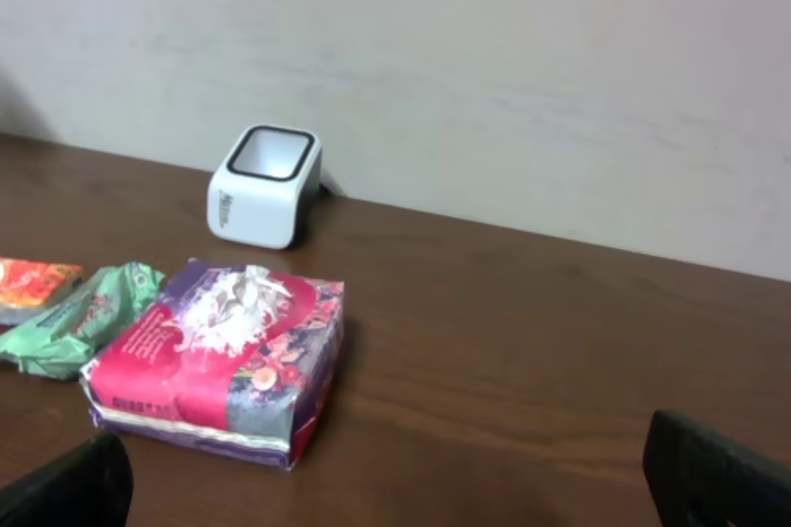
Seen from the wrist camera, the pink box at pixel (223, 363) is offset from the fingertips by 8.1 cm left.
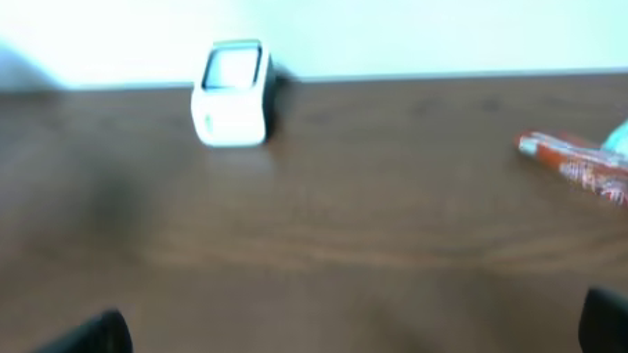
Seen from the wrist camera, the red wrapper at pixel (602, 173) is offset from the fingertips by 24.5 cm right.
